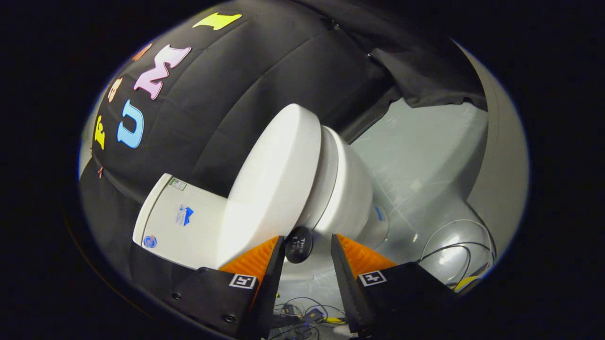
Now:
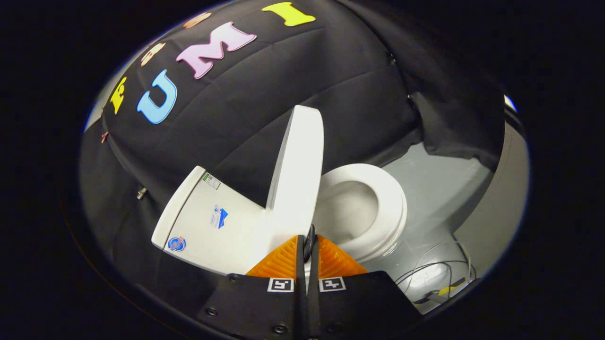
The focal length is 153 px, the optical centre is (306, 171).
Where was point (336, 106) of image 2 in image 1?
[286, 81]
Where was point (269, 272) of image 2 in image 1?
on the gripper
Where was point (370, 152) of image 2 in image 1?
[345, 120]
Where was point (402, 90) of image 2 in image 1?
[360, 50]
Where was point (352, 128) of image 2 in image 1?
[312, 99]
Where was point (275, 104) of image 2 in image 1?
[224, 97]
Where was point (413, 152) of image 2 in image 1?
[394, 109]
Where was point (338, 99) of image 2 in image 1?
[285, 74]
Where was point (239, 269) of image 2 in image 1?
[208, 262]
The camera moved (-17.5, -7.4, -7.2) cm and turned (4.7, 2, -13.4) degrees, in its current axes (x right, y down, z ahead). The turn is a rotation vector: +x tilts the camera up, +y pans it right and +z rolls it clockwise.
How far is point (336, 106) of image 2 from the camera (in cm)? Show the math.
In image 1: (286, 81)
Lens distortion: too large to triangulate
Depth ≈ 74.6 cm
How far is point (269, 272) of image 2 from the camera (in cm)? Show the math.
In image 1: it moves with the camera, so can't triangulate
Depth ≈ 7.9 cm
